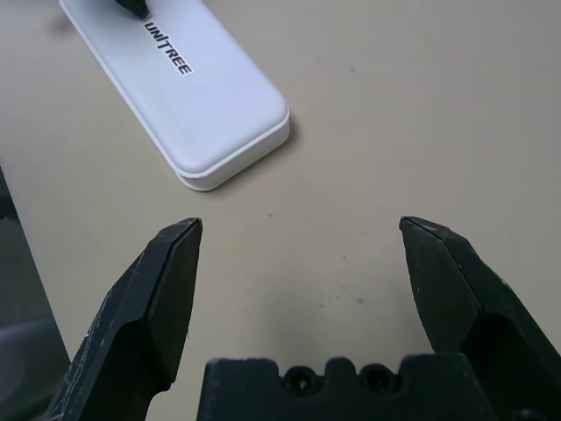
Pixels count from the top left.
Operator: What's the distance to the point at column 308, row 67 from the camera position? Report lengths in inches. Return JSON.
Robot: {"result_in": 10.4}
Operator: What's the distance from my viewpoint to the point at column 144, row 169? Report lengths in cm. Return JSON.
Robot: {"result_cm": 23.9}
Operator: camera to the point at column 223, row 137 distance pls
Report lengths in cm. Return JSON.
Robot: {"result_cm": 22.3}
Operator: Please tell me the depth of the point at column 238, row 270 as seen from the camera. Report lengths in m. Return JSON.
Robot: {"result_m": 0.215}
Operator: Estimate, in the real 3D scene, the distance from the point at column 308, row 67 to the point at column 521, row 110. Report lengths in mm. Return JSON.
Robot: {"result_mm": 158}
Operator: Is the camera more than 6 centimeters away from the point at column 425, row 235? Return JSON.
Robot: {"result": true}
